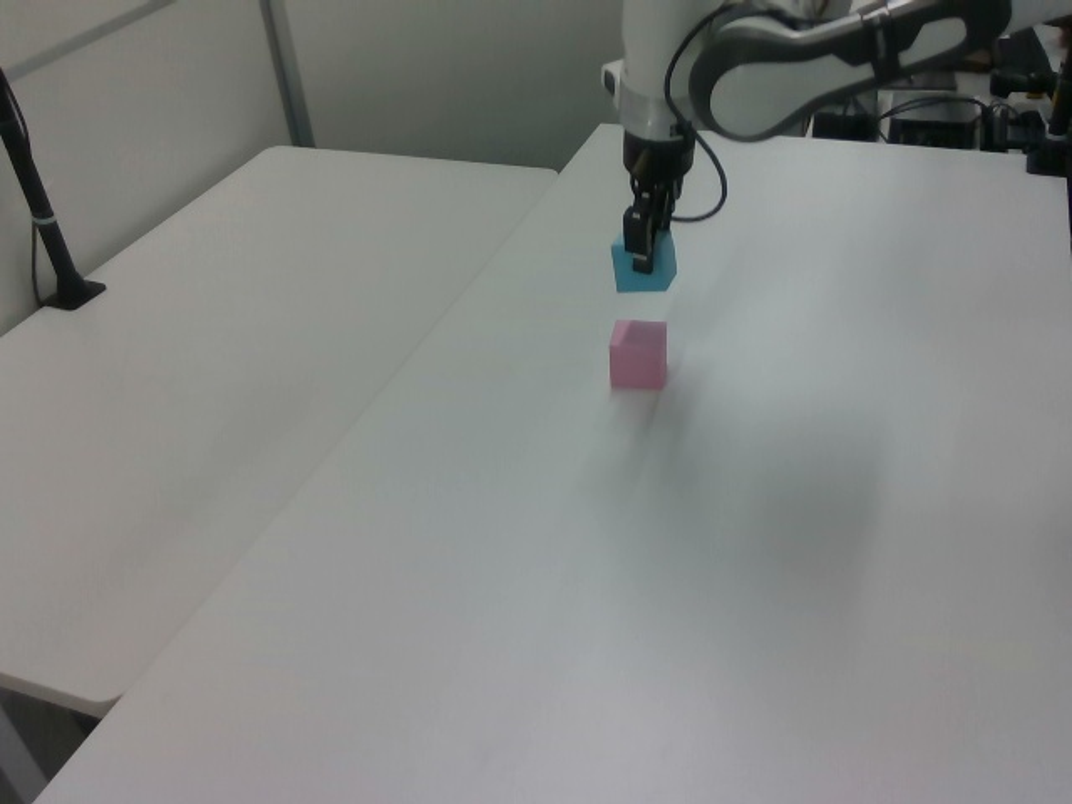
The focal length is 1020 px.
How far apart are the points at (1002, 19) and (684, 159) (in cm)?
32.9
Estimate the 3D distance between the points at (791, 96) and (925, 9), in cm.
12.0
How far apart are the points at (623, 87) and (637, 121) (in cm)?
3.5
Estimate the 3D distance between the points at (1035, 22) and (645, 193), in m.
0.39
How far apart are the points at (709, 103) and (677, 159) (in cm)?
16.2
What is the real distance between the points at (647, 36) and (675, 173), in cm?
16.0
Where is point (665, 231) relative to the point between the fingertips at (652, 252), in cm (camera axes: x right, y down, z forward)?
1.6, -2.5, 0.8
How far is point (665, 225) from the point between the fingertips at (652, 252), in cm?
3.5
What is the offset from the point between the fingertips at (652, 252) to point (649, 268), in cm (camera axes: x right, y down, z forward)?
-0.7, 2.3, -2.8
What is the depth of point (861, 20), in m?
0.84
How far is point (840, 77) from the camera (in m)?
0.85
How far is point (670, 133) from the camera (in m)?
1.01
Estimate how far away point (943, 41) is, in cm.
82.6
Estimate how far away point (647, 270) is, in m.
1.16
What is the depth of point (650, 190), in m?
1.07
